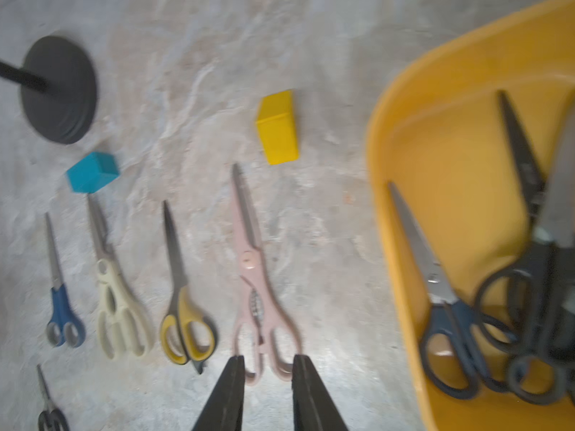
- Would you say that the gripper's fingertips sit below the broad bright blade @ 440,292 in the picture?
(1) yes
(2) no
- 1
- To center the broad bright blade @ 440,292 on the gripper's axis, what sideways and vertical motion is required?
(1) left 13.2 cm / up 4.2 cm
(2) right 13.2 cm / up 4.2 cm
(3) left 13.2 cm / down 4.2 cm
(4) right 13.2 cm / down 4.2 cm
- 4
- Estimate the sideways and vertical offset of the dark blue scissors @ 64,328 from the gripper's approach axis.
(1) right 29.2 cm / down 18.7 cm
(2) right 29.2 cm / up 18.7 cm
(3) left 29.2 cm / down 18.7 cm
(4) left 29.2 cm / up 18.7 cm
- 3
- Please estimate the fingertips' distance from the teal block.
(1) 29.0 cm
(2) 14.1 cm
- 1
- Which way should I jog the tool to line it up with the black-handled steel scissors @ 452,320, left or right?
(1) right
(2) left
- 1
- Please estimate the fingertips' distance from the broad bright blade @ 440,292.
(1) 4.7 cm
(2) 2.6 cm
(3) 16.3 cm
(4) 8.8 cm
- 3
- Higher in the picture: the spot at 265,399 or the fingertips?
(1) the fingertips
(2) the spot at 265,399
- 1
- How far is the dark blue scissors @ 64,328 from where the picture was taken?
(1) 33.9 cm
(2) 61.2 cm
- 1
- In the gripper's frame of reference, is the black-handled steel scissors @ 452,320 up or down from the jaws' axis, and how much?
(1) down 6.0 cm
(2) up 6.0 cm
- 1
